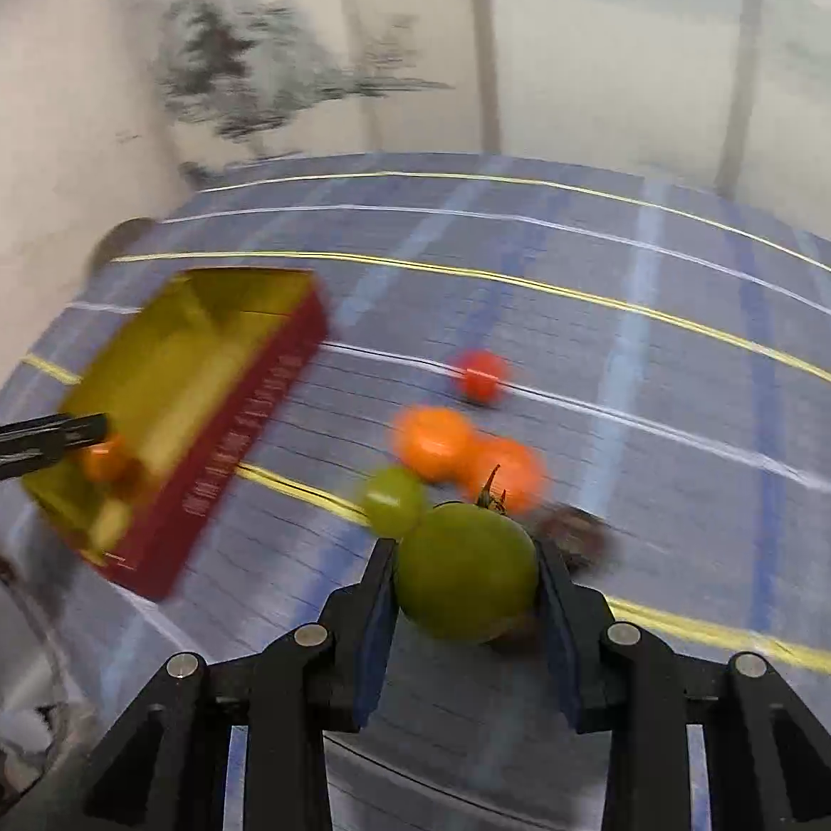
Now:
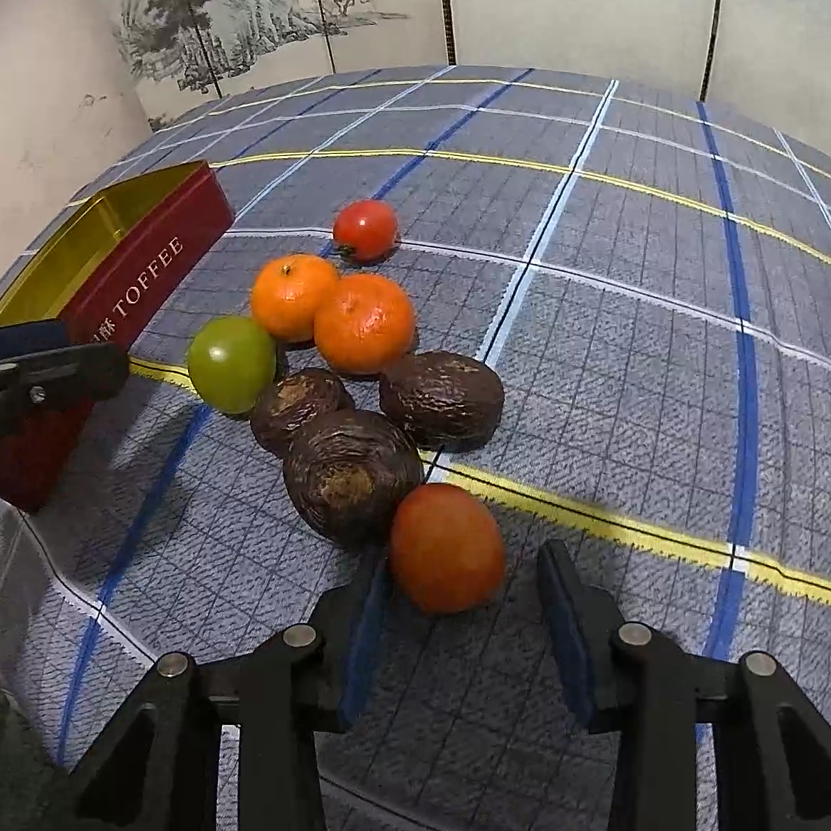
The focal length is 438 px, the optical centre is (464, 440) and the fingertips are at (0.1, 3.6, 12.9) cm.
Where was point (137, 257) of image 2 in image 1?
[257, 372]
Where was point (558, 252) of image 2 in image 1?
[636, 403]
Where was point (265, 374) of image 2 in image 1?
[417, 513]
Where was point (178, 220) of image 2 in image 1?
[288, 337]
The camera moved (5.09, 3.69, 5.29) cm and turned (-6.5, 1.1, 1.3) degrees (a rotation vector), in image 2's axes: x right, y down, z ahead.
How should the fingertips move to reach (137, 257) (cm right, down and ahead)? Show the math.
In image 1: (257, 372)
Lens distortion: too large to triangulate
Depth ≈ 17.5 cm
Right of the camera ≈ -18.0 cm
Down from the camera ≈ -10.1 cm
Offset = (right, down, depth) - fingertips = (-18.0, -10.1, 17.5) - (0.1, 3.6, 12.9) = (-18.1, -13.7, 4.6) cm
Between the fingers? no
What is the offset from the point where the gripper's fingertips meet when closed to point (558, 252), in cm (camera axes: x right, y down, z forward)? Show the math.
In image 1: (636, 403)
Lens distortion: too large to triangulate
Depth ≈ 19.3 cm
Right of the camera ≈ 4.5 cm
Down from the camera ≈ -9.0 cm
Offset = (right, down, depth) - fingertips = (4.5, -9.0, 19.3) - (0.1, 3.6, 12.9) = (4.4, -12.6, 6.4) cm
Between the fingers? no
